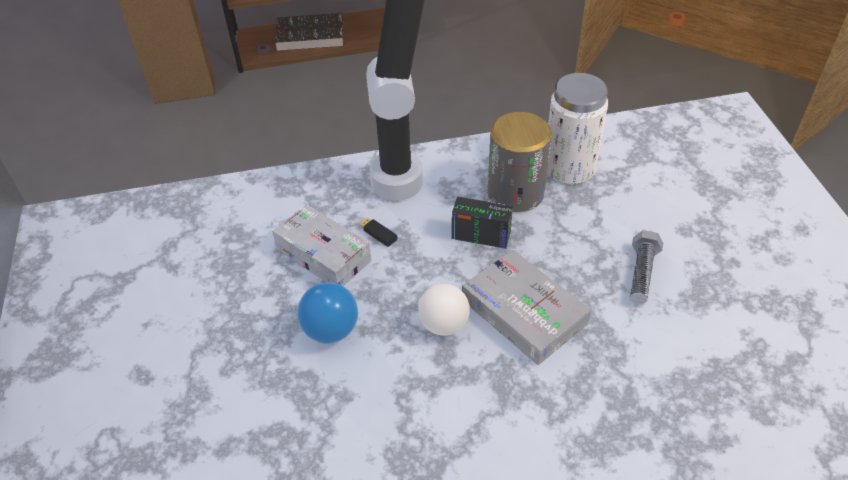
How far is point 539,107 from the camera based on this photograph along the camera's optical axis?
2.466m

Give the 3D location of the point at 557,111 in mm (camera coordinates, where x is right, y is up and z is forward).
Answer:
(163, 157, 948)

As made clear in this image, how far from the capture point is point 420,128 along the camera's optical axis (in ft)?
7.914

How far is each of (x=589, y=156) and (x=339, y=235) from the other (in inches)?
13.12

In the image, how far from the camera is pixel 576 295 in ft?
2.955

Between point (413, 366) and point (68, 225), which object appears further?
point (68, 225)

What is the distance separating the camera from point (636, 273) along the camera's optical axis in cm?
89.3

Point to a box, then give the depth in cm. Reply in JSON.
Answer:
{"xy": [481, 222], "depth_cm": 92.8}

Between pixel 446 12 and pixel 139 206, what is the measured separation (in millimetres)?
2048

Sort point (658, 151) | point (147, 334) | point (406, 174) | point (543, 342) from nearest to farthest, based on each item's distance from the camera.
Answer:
point (543, 342) → point (147, 334) → point (406, 174) → point (658, 151)

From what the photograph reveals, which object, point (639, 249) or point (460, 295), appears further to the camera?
point (639, 249)

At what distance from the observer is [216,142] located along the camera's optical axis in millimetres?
2392

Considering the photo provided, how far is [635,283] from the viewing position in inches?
34.73

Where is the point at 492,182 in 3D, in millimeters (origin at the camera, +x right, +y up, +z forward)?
(86, 72, 975)

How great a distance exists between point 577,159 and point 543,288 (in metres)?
0.202

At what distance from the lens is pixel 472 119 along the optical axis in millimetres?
2435

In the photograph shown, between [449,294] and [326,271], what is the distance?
0.158 meters

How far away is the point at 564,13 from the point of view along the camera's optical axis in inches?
111.22
